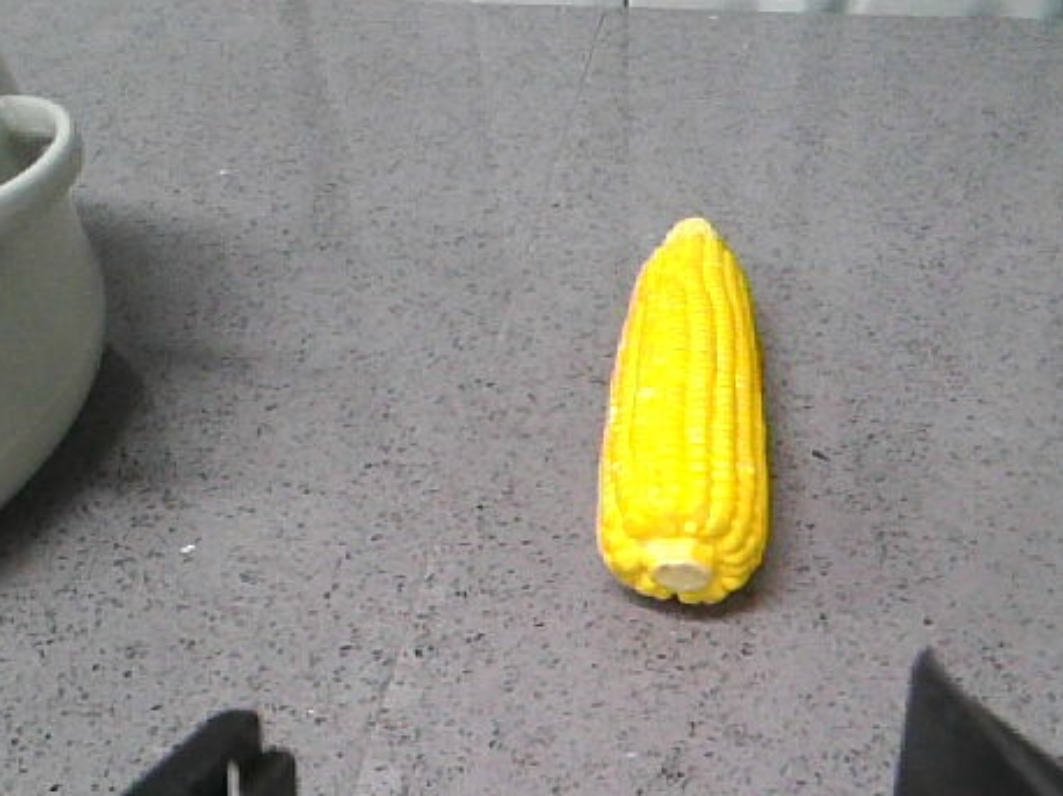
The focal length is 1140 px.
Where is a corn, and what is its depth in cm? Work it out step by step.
Location: (683, 474)
Endpoints: (609, 410), (762, 410)
Apparent size = 762 - 609 = 153 px
True size ≈ 4.8 cm
Distance = focal length × true size / apparent size = 1140 × 4.8 / 153 = 35.8 cm
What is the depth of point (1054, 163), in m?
0.527
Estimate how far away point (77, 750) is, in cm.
32.3
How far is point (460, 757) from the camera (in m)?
0.317
